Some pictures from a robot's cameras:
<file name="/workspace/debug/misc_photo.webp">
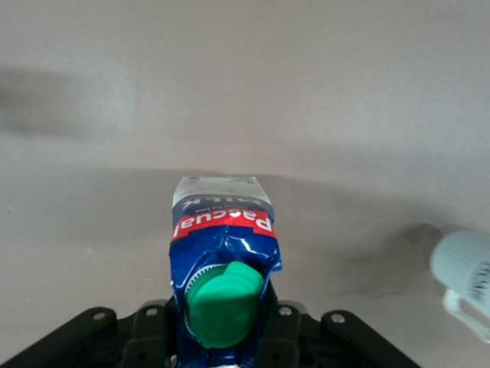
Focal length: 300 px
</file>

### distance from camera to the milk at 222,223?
roughly 13.9 cm

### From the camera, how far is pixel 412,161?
roughly 39.4 cm

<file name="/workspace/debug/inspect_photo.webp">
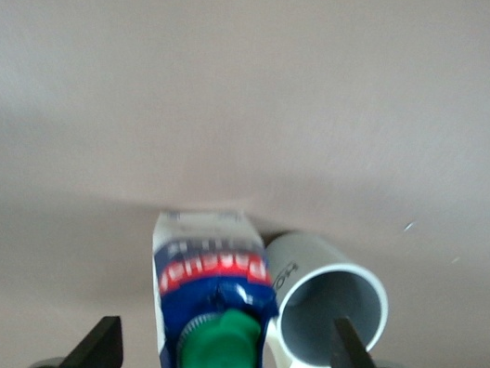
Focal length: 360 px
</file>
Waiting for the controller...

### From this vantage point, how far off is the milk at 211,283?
roughly 18.7 cm

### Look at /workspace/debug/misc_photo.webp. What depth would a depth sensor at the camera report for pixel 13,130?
roughly 35.3 cm

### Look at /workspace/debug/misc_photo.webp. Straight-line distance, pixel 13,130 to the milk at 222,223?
roughly 35.4 cm

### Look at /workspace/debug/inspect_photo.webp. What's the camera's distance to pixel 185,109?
roughly 30.9 cm

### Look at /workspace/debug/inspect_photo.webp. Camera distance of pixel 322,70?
roughly 32.2 cm

